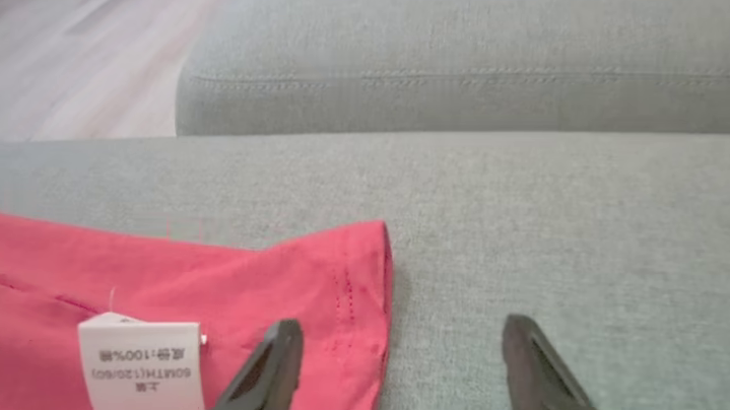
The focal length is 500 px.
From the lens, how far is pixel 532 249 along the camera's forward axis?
17.9 cm

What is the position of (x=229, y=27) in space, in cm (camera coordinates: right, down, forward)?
(-11.5, -15.0, 46.9)

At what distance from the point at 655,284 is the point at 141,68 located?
1.39m

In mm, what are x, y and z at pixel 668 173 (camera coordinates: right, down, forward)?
(131, -14, 212)

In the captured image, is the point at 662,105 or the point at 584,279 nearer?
the point at 584,279

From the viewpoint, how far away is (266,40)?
44.0 cm

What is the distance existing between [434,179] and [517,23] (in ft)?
0.70

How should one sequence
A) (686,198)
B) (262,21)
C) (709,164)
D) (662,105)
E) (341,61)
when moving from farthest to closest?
(262,21) > (341,61) > (662,105) > (709,164) > (686,198)

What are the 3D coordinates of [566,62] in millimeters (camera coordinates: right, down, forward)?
(140, -98, 359)

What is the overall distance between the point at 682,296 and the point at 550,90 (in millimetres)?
235

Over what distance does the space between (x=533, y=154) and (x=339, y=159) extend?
9.3cm

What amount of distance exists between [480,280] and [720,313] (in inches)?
2.96

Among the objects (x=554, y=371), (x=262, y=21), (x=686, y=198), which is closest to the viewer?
(x=554, y=371)

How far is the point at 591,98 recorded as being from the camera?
35.2cm

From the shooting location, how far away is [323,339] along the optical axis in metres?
0.15

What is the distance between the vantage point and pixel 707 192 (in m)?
0.20

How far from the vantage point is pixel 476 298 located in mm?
162

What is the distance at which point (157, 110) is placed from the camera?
1155mm

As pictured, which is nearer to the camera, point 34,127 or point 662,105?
point 662,105

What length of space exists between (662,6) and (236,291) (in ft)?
1.19

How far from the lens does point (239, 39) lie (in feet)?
1.48

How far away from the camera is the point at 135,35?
1504 millimetres

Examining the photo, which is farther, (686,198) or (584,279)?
(686,198)
